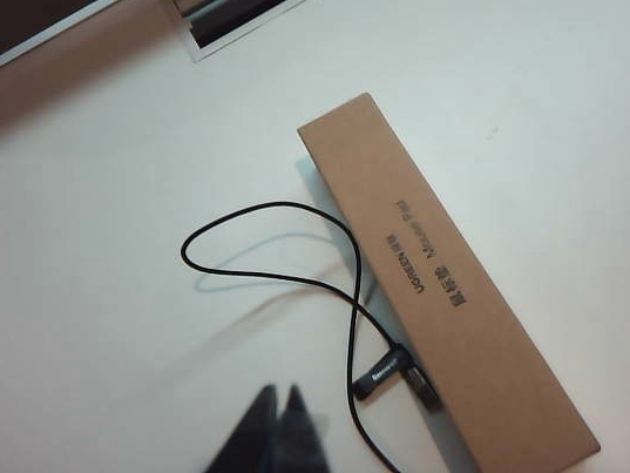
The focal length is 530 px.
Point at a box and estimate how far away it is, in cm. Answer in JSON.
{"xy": [515, 417], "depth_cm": 30.7}
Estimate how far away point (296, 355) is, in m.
0.417
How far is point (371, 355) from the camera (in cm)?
40.4
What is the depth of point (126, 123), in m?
0.566
